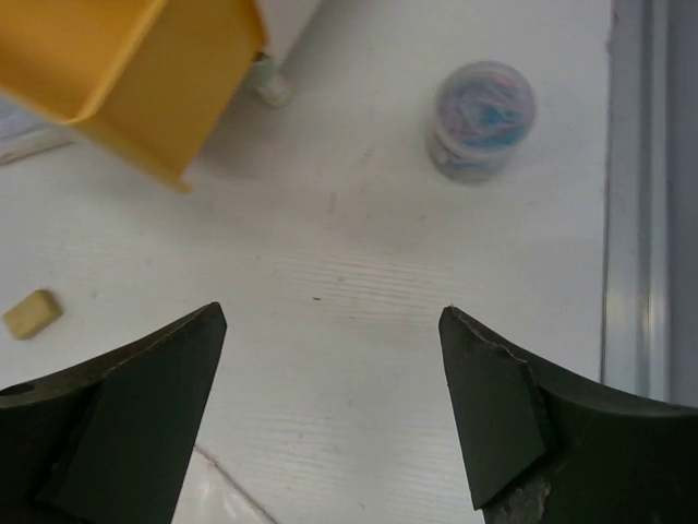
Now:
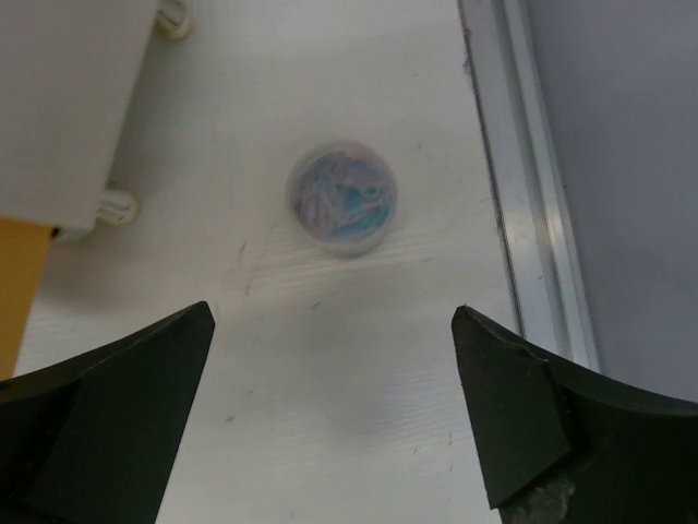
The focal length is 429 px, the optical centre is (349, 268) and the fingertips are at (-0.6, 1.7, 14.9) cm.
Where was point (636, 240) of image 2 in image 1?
out of view
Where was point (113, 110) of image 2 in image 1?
out of view
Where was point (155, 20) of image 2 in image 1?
out of view
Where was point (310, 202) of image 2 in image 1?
[451, 111]
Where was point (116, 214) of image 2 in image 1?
[273, 95]
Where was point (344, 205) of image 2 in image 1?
[481, 120]
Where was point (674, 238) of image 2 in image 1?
out of view
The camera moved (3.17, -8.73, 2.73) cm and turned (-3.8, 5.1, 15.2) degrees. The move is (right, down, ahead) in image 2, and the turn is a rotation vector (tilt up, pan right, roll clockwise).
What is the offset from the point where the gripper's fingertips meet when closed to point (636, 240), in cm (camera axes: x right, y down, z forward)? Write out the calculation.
Match in image 1: out of view, so can't triangulate
Depth by eye ≈ 24.7 cm
Right of the camera ≈ 16.8 cm
Down from the camera ≈ -1.6 cm
Offset = (right, down, depth) − fingertips = (16.8, -1.6, 24.7) − (-0.6, 1.7, 14.9) = (17.4, -3.3, 9.8) cm
Would the fingertips close on that exact spot? no
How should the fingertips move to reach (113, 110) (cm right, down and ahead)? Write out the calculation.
Match in image 1: out of view, so can't triangulate
Depth by eye ≈ 18.3 cm
Right of the camera = (x − centre x) × depth ÷ focal length = (113 − 349) × 18.3 ÷ 429 = -10.1 cm
Down from the camera = (y − centre y) × depth ÷ focal length = (110 − 268) × 18.3 ÷ 429 = -6.7 cm
Offset = (right, down, depth) − fingertips = (-10.1, -6.7, 18.3) − (-0.6, 1.7, 14.9) = (-9.5, -8.4, 3.4) cm
Would the fingertips close on that exact spot? no
